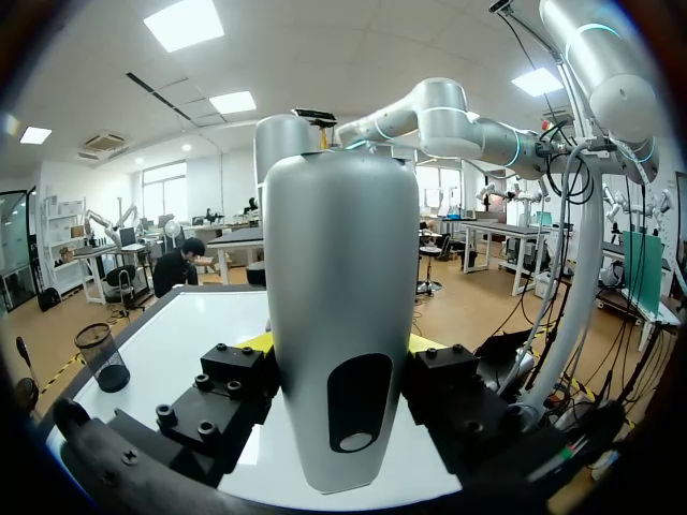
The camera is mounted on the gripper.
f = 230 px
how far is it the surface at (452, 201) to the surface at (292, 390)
Measured point to point, the surface at (452, 201) and the surface at (292, 390) are 5.58 meters apart.
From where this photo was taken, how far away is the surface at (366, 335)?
From the viewpoint of this photo, the surface at (366, 335) is 0.07 meters away.
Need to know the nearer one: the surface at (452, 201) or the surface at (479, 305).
The surface at (452, 201) and the surface at (479, 305) differ in depth, and the closer of them is the surface at (479, 305).
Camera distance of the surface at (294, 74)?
The surface at (294, 74) is at a depth of 2.08 meters.
